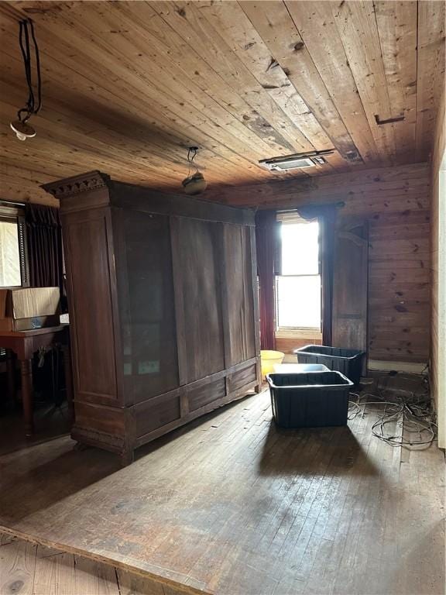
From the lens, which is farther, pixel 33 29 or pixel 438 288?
pixel 438 288

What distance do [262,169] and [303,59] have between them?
2.34 metres

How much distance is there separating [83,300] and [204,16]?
1964 mm

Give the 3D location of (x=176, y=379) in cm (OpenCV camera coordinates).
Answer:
(-38, 67, 318)

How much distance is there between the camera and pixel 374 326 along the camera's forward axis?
4770mm

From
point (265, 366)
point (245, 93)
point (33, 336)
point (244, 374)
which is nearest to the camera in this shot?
point (245, 93)

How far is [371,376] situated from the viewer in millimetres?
4609

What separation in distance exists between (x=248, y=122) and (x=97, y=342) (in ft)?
6.66

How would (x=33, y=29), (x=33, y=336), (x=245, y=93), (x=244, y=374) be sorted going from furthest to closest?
(x=244, y=374)
(x=33, y=336)
(x=245, y=93)
(x=33, y=29)

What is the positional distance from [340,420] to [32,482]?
231 cm

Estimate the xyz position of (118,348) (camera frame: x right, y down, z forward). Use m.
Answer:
(-0.73, 0.36, 2.73)

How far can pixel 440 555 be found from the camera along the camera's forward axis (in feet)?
5.72

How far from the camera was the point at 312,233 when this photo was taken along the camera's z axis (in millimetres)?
5195

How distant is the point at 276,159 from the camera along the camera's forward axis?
4039mm

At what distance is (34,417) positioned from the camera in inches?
144

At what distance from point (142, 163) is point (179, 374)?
2278 mm

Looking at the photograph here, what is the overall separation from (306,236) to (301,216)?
31cm

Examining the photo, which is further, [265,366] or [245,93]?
[265,366]

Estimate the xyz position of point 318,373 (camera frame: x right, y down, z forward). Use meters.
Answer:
(0.87, 0.69, 3.53)

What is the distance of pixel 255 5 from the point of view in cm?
166

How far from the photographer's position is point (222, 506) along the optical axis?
219cm

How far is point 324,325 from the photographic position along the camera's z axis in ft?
16.5

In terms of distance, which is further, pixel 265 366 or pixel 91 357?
pixel 265 366
